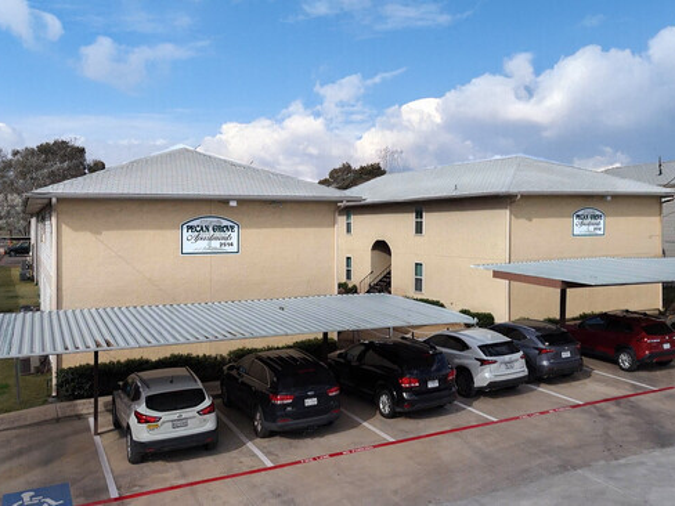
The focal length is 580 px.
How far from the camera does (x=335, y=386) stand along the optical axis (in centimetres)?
1186

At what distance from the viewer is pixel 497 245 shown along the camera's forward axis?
22.4m

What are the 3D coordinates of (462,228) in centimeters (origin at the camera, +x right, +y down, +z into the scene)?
(532, -103, 2441)

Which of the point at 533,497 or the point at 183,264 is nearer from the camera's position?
the point at 533,497

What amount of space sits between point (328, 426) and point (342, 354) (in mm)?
2799

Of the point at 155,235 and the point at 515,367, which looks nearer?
the point at 515,367

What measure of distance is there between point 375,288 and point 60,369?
66.2 feet

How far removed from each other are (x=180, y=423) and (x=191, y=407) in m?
0.33

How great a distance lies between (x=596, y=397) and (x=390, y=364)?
214 inches

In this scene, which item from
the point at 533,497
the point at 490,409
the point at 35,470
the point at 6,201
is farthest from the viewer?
the point at 6,201

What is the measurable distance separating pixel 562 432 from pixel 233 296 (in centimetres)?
1028

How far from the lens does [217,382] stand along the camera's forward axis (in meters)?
16.6

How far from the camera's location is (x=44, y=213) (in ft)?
67.6

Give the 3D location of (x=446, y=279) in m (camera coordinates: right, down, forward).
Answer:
(4.84, 1.20, 25.68)

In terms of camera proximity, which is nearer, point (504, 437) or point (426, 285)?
point (504, 437)

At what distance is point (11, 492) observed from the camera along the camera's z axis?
9.74 meters

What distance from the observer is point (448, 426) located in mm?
12294

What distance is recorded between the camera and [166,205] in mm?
17211

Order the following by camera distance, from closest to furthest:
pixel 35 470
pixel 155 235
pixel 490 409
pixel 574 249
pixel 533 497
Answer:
1. pixel 533 497
2. pixel 35 470
3. pixel 490 409
4. pixel 155 235
5. pixel 574 249

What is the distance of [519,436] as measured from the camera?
11607 mm

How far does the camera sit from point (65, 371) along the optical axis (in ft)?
48.6

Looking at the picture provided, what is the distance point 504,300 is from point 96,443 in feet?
49.5

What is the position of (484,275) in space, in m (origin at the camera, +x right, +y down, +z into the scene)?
(5.92, 0.92, 23.07)
